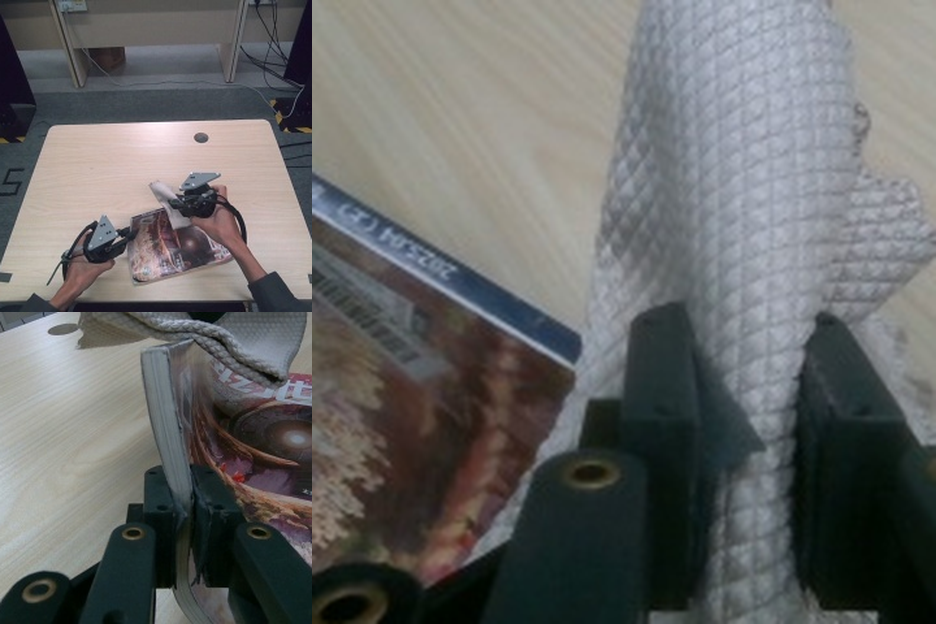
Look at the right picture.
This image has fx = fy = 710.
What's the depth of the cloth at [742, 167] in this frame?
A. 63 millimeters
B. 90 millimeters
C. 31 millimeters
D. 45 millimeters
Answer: B
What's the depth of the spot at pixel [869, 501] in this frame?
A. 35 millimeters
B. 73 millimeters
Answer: B
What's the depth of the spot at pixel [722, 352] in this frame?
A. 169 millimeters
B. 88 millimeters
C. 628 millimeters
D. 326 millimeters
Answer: B
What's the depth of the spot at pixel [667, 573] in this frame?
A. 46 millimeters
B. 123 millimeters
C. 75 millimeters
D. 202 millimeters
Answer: C
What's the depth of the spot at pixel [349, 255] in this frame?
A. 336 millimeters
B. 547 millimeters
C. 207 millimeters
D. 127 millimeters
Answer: D
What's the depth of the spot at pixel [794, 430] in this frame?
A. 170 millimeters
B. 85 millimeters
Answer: B
